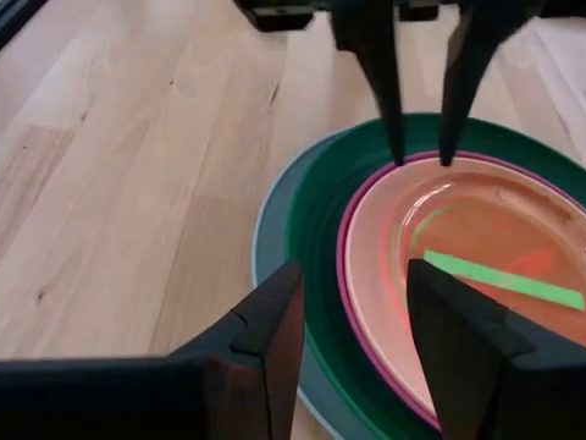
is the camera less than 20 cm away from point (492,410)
yes

